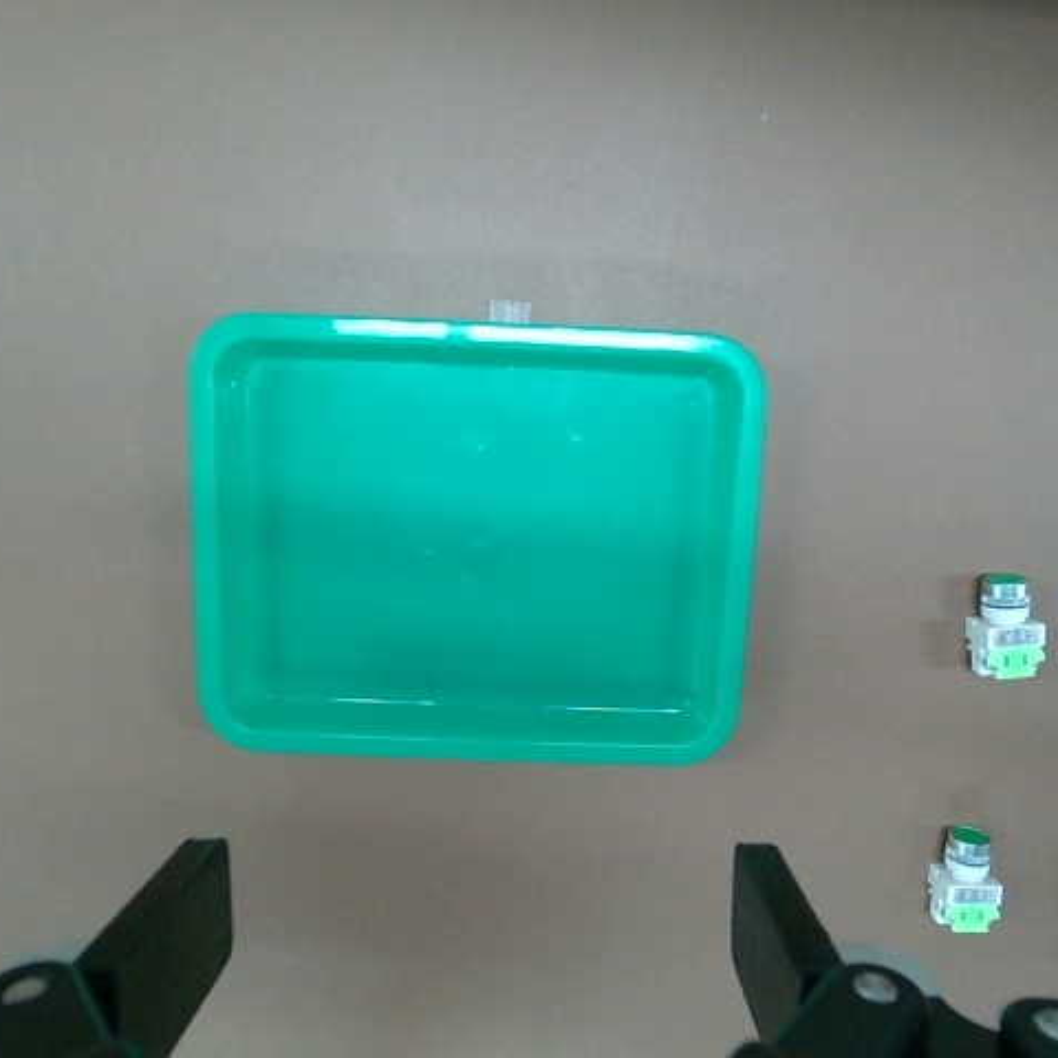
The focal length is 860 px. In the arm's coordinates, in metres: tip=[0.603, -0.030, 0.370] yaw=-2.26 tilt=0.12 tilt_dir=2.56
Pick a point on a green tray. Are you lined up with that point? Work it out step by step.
Green tray: pixel (474, 534)
Spot straight below the gripper: (513, 515)
Offset right in the image ≈ -0.025 m
Offset up in the image ≈ -0.011 m
Image right, in the arm's axes = (cos(yaw), sin(yaw)) = (cos(-2.26), sin(-2.26)) = (-0.636, -0.772)
Image up, in the arm's axes = (-sin(yaw), cos(yaw)) = (0.772, -0.636)
Move = offset right × image right + offset up × image up = -0.025 × (-0.636, -0.772) + (-0.011) × (0.772, -0.636) = (0.007, 0.026) m
Goal = tip + move = (0.603, -0.030) + (0.007, 0.026) = (0.610, -0.004) m
Distance to move = √(0.007² + 0.026²) = 0.027 m
Lined up (within 0.02 m)? 0.027 ≥ 0.02, so no
